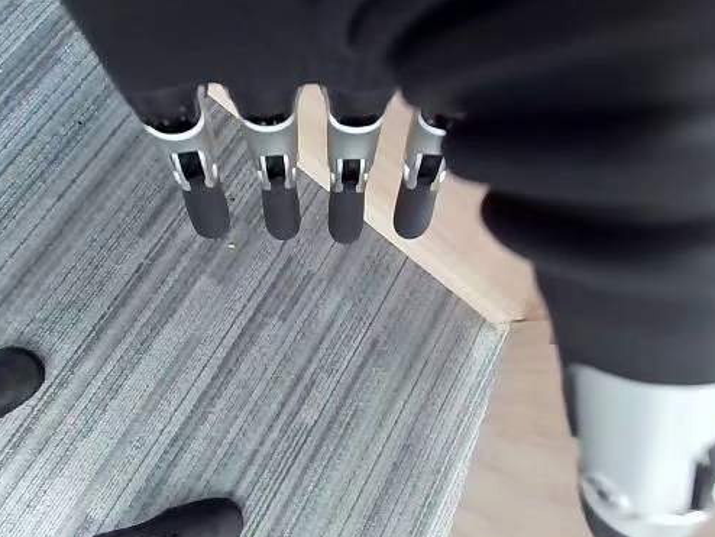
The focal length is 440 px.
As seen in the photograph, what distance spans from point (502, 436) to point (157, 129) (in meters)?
0.65

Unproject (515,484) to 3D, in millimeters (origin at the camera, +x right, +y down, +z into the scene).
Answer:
(212, 289, 578)

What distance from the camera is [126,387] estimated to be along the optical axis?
0.52m

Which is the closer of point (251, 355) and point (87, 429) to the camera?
point (87, 429)

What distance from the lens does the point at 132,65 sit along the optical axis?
71 millimetres

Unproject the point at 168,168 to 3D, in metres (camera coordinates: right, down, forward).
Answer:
(-0.254, -0.133, 0.589)

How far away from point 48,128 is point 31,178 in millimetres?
68

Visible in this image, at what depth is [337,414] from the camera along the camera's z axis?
2.087ft

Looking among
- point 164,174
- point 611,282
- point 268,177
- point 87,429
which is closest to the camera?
point 611,282

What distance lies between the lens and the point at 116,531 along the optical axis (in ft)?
1.58

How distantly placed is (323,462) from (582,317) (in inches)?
24.78

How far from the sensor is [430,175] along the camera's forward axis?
0.14m

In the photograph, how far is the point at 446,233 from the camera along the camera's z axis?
1.999 ft

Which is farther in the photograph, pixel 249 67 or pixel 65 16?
pixel 65 16

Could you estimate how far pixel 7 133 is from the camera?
514 millimetres

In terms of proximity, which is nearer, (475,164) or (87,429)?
(475,164)

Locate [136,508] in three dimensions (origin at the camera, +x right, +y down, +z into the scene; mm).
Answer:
(-273, 296, 502)

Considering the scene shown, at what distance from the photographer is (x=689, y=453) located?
0.05 meters

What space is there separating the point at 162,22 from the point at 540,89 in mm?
50

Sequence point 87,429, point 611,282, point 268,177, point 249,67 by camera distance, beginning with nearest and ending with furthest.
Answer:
point 611,282
point 249,67
point 268,177
point 87,429

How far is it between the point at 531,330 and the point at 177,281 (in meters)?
0.53

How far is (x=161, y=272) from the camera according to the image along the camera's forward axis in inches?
22.16

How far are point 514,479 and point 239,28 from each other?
652mm
